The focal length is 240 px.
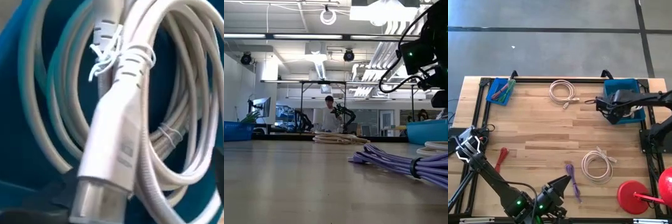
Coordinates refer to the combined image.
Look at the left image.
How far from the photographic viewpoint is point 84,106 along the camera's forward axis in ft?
0.58

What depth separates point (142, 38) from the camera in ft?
0.34

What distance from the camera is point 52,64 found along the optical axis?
0.15 meters

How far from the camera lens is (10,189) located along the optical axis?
16.6 centimetres

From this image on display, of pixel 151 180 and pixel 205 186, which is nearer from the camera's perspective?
pixel 151 180

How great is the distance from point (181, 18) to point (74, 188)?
13.9 centimetres

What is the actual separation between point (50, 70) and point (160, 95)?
0.318 ft

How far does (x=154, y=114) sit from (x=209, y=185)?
0.08 meters

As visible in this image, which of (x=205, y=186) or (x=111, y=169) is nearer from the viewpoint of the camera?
(x=111, y=169)

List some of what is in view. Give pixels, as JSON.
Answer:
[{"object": "white coiled USB cable", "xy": [146, 93]}]

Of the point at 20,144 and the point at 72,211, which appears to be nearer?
the point at 72,211

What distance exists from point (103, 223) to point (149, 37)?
0.08m

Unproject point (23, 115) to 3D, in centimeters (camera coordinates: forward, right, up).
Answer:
(16.2, -5.7, -0.2)

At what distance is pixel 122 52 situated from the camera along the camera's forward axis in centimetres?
9.8

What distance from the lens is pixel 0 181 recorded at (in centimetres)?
16.2

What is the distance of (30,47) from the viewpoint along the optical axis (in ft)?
0.46

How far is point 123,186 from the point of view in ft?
0.24

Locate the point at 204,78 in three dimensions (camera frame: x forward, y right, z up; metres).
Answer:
(0.184, 0.075, 0.027)
